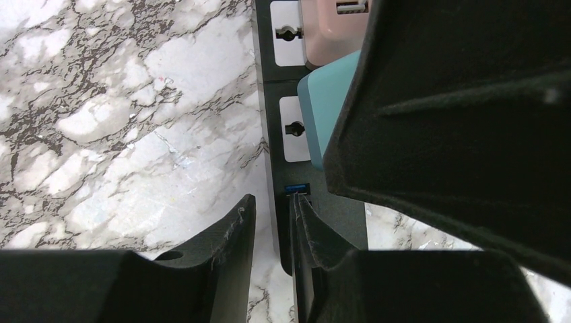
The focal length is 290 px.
relative depth point (99, 206) wrt point (327, 161): 0.07 meters
closer to camera (point (89, 120) vs point (330, 144)): point (330, 144)
point (371, 222) distance from viewpoint: 0.19 meters
point (234, 36) depth estimate: 0.18 meters
point (174, 87) z distance from camera: 0.17 meters
distance point (174, 87) to point (371, 222): 0.15 meters
